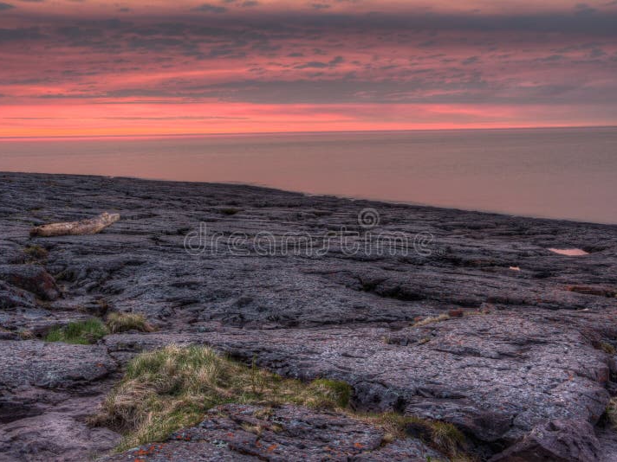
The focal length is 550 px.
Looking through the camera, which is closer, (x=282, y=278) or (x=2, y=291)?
(x=2, y=291)

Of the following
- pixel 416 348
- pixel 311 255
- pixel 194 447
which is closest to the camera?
pixel 194 447

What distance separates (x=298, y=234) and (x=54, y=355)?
18.1m

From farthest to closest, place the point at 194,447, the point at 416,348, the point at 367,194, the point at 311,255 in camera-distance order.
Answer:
the point at 367,194 > the point at 311,255 > the point at 416,348 > the point at 194,447

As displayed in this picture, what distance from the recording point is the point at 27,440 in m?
6.64

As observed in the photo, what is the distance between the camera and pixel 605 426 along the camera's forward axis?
25.2 feet

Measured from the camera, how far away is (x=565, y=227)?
34.3 m

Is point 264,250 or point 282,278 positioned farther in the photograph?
point 264,250

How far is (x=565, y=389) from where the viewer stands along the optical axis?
317 inches

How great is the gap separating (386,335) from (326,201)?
34.8 meters

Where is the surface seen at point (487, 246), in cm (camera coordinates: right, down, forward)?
(834, 71, 2547)

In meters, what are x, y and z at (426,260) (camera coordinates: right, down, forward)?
(4.68, 1.18, 21.62)

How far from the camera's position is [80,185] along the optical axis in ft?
152

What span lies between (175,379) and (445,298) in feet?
30.7

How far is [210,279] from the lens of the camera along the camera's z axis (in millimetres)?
16393

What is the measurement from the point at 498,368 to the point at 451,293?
22.9 feet

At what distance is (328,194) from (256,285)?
46.7m

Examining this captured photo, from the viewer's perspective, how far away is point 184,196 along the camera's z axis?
42.9 m

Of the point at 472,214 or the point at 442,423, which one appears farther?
the point at 472,214

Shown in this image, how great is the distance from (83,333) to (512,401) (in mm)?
8182

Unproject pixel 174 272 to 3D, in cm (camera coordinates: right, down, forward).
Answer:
(-414, 127, 1700)

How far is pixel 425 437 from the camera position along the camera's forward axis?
694cm

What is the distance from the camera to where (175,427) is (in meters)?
6.53
